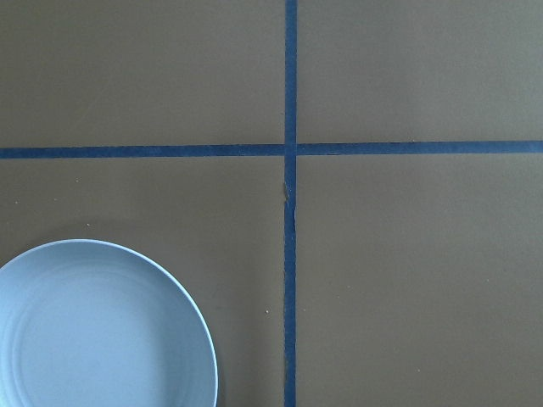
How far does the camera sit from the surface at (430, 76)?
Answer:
About 33.8 cm from the camera.
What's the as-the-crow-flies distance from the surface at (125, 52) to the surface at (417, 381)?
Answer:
Looks like 38.9 cm.
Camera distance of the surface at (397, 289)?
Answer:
Depth: 34.0 cm.
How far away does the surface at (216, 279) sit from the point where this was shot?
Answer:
35.1 cm or so.
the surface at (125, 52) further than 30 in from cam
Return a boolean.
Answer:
false
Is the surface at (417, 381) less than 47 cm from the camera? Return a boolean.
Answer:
true
